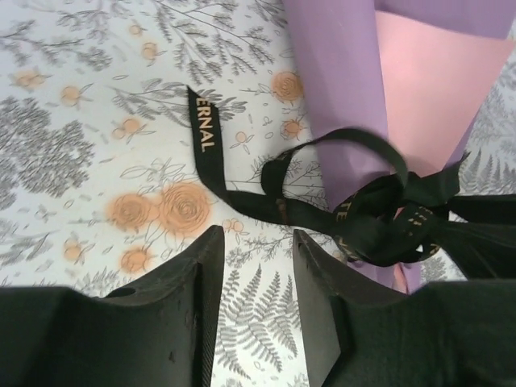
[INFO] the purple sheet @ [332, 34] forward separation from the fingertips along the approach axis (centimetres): 16.0
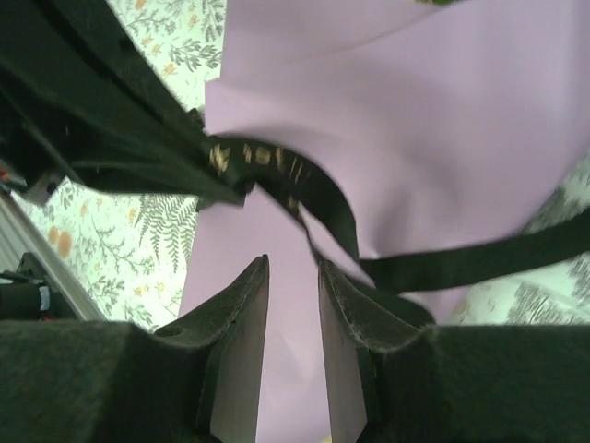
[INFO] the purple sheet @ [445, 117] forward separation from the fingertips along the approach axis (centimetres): 11.2
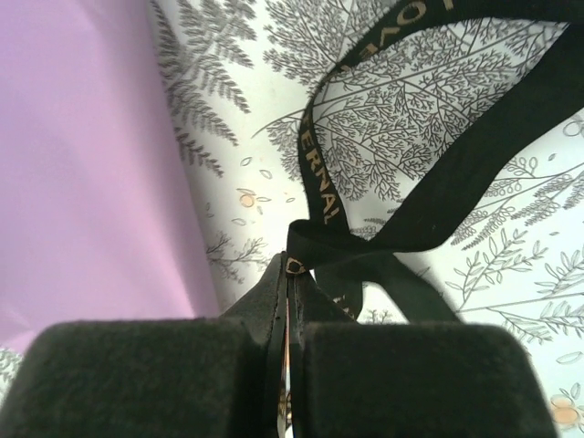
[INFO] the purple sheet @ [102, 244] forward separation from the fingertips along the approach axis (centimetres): 5.9
